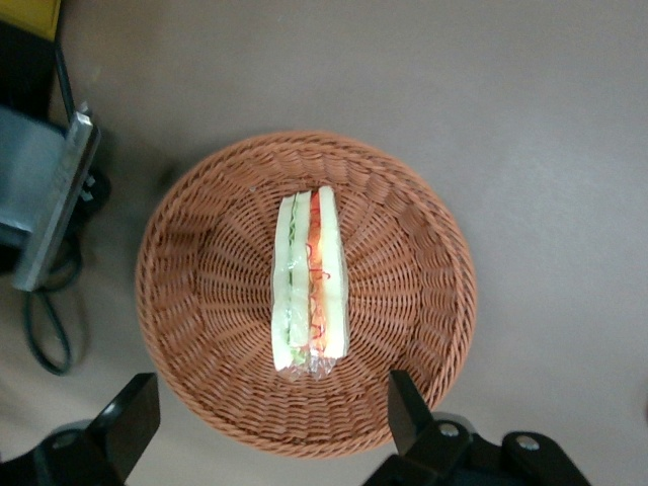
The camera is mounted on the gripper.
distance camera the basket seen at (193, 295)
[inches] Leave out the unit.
15.1
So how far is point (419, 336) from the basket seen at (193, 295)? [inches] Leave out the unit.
8.7
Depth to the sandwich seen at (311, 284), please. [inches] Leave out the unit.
10.9
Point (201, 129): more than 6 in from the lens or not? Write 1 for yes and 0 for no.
1
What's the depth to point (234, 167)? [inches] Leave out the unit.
12.6
